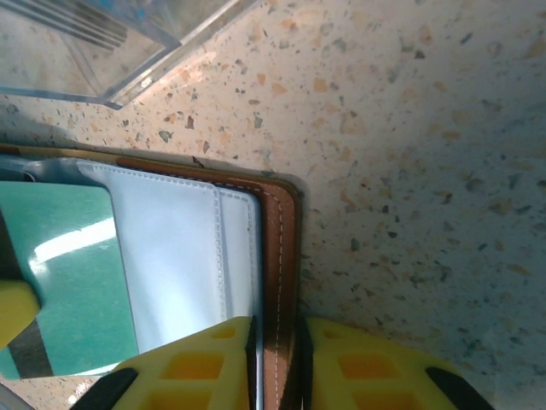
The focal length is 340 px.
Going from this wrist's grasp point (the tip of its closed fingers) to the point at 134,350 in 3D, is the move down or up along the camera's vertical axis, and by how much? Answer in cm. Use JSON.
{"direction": "down", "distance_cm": 2.0}

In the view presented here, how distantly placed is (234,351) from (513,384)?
6.1 centimetres

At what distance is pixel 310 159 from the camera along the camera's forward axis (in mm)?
74

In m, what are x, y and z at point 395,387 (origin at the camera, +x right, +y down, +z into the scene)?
(0.021, 0.031, 0.057)

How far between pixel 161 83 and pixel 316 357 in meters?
0.074

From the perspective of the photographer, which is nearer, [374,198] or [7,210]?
[374,198]

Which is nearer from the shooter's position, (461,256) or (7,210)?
(461,256)

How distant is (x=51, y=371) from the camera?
0.132 metres

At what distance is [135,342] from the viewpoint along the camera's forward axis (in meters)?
0.125

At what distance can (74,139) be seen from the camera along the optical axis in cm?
10.9

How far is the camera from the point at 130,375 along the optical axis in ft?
0.201

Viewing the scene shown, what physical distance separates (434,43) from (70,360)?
0.157 meters

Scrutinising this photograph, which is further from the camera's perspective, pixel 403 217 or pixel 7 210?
pixel 7 210

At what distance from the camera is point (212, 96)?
0.260 feet

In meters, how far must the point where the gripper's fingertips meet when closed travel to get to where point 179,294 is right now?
0.034

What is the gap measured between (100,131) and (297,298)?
7.7 centimetres

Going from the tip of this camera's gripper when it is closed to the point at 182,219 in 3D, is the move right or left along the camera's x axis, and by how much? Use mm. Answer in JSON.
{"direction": "left", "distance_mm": 27}

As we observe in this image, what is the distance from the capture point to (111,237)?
109 millimetres

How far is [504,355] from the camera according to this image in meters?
0.070

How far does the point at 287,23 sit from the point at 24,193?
0.094 meters

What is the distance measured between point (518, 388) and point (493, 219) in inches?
1.56

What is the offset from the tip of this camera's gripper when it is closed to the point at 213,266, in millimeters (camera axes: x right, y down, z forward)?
(-18, -19, 0)

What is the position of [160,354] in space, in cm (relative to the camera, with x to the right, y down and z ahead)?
(-2.4, 3.0, 6.9)

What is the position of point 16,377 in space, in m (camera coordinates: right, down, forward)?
(-0.105, 0.069, 0.135)

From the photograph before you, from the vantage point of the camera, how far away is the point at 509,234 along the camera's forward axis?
6.1cm
